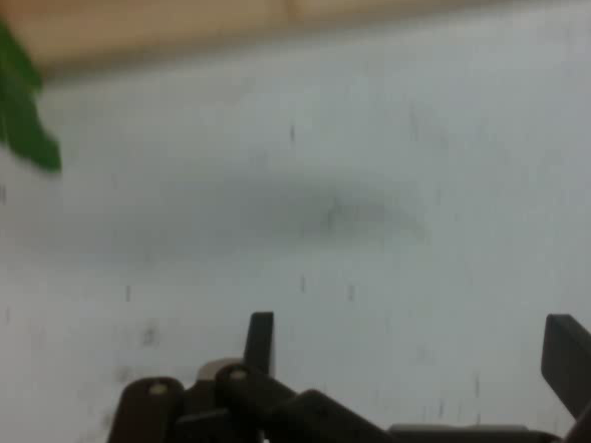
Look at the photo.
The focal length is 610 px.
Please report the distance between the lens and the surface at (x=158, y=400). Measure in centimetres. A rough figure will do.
I'd say 12 centimetres.
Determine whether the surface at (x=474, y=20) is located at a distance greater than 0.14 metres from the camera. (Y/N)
Y
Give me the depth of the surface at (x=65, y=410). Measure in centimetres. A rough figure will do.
The depth is 32 centimetres.
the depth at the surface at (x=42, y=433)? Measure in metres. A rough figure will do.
I'd say 0.32 metres.
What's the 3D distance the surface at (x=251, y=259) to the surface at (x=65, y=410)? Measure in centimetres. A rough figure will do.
Somewhere around 13 centimetres.
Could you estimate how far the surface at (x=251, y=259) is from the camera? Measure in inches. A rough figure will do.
It's roughly 13 inches from the lens.
